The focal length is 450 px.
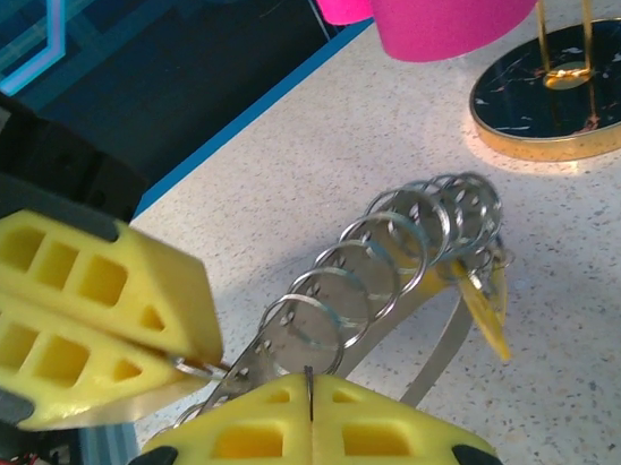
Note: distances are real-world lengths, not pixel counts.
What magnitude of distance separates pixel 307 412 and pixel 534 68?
400 mm

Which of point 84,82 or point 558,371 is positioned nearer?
point 558,371

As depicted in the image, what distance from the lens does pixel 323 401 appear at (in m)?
0.078

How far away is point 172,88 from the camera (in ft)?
2.085

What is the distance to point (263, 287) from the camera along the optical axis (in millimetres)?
393

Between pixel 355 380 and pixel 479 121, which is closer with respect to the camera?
pixel 355 380

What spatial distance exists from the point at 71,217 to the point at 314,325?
0.235 feet

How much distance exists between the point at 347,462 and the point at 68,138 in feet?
0.455

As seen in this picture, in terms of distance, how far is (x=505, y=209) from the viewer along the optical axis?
324mm

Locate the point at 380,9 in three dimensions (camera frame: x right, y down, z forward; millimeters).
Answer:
(36, -114, 226)

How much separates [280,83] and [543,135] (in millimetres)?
455

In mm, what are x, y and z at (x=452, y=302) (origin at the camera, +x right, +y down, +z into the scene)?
(95, 47, 296)

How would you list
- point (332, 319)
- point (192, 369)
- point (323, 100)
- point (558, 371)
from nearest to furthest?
point (192, 369) → point (332, 319) → point (558, 371) → point (323, 100)

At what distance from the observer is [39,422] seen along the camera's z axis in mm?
96

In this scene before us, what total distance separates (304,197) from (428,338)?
0.213m

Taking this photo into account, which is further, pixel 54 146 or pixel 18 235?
pixel 54 146

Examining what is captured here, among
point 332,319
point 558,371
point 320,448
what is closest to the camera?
point 320,448

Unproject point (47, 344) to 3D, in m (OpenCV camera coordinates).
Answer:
(-0.060, 0.025, 0.099)

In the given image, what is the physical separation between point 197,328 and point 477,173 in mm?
309

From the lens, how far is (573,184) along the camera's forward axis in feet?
1.016

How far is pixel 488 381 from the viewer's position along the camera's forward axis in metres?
0.251

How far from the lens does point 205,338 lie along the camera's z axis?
0.350 feet

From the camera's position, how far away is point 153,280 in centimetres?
10.3
